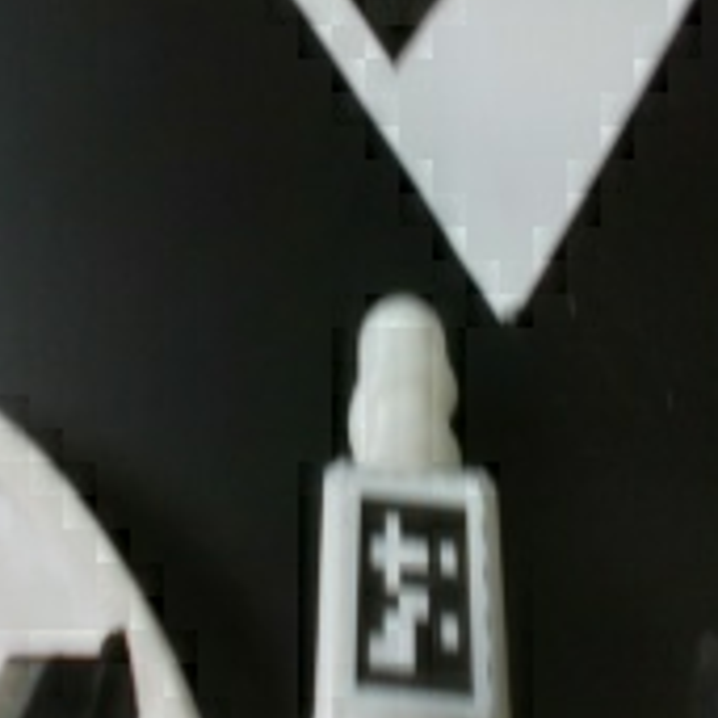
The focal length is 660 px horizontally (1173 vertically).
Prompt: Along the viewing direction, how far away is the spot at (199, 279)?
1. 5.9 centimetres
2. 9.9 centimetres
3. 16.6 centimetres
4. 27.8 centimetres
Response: 3

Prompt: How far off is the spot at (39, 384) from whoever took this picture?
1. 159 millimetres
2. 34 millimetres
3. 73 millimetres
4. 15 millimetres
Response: 1

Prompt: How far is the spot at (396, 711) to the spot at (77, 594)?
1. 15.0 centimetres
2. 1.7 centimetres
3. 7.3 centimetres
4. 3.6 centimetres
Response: 3

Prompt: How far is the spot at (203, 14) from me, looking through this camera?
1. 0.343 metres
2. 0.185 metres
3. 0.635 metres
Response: 2

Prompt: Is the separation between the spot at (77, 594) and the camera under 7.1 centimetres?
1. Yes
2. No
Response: 2

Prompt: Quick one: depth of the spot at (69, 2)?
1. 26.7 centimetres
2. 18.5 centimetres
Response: 2

